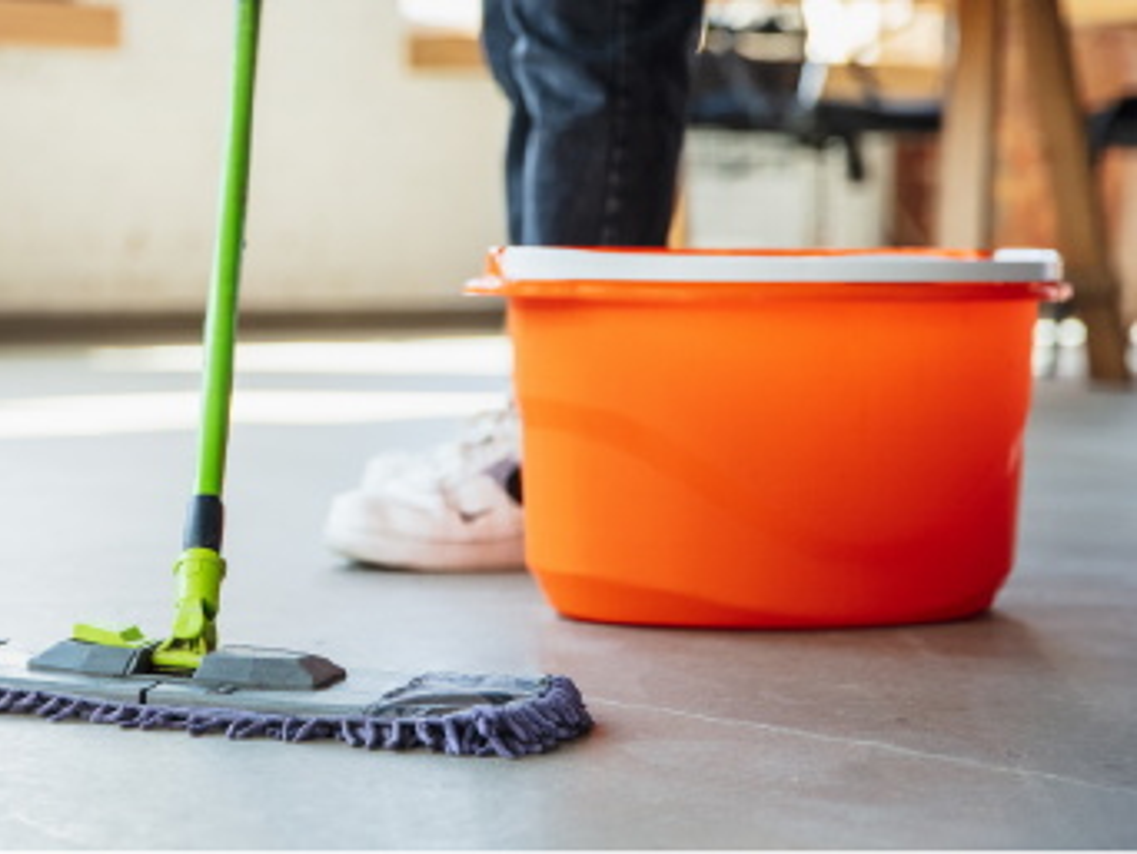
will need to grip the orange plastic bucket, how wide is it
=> 0.34 m
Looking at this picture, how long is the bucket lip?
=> 0.39 m
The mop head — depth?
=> 1.75 m
